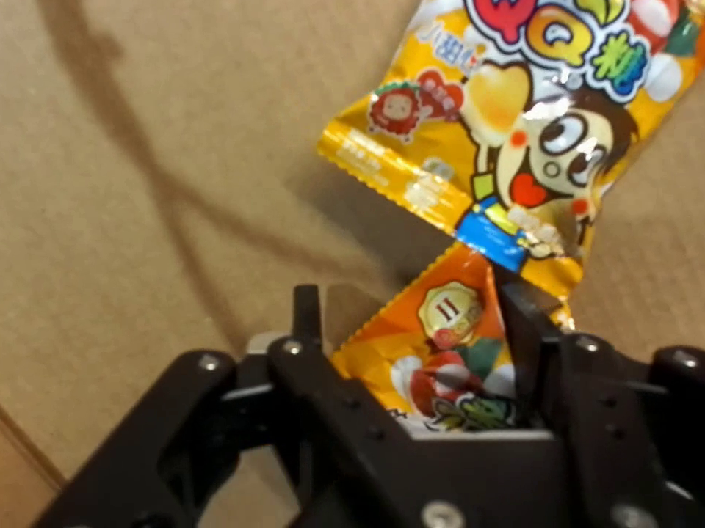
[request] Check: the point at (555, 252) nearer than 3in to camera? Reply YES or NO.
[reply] NO
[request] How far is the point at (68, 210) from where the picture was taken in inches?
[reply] approx. 6.5in
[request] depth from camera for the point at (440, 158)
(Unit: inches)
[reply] approx. 5.6in
